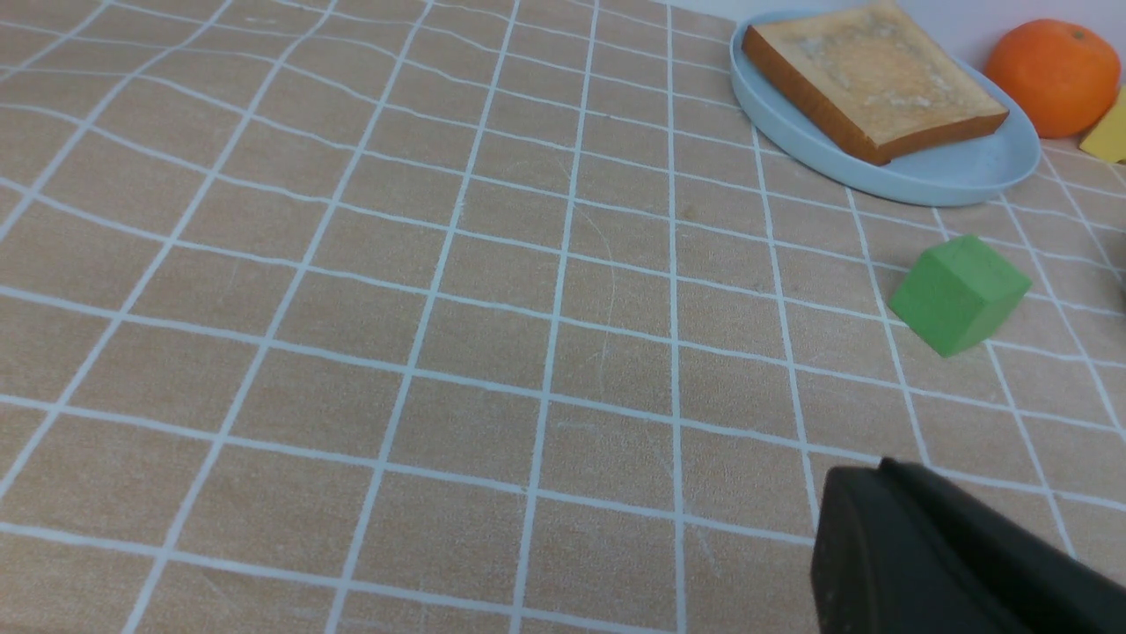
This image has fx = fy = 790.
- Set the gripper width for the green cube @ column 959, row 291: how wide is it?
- About 5cm
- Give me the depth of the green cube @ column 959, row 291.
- About 32cm
